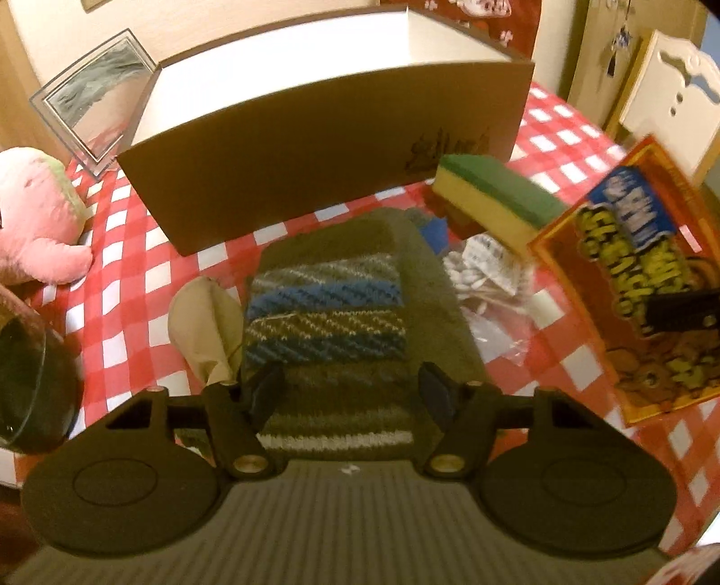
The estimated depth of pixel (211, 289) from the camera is 21 centimeters.
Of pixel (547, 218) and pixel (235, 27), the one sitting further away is pixel (235, 27).
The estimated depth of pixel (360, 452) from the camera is 14 centimeters.
